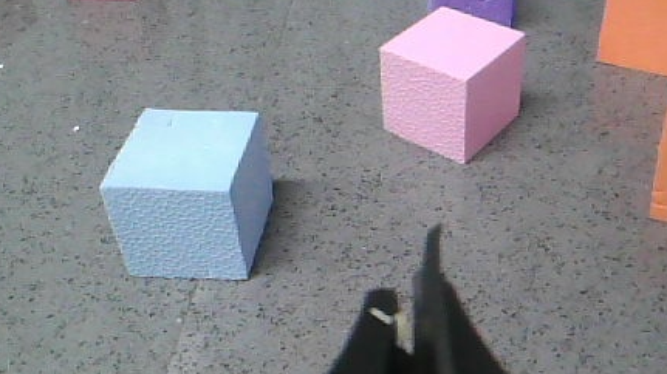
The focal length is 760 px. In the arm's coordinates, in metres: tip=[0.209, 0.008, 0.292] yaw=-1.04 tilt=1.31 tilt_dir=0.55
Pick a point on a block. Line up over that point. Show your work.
Block: pixel (188, 184)
Where the gripper would land: below the picture
Error right in the picture: about -0.106 m
Error up in the picture: about 0.190 m
Picture right, in the arm's axes = (cos(yaw), sin(yaw)) = (cos(-1.04), sin(-1.04)) = (0.506, -0.862)
Picture up, in the arm's axes = (-sin(yaw), cos(yaw)) = (0.862, 0.506)
Move = error right * picture right + error up * picture up = -0.106 * (0.506, -0.862) + 0.190 * (0.862, 0.506) = (0.110, 0.188) m
New position = tip + move = (0.209, 0.008) + (0.110, 0.188) = (0.319, 0.196) m
Length of the move = sqrt(0.110^2 + 0.188^2) = 0.218 m
Already lined up (within 0.02 m)? 0.218 >= 0.02, so no
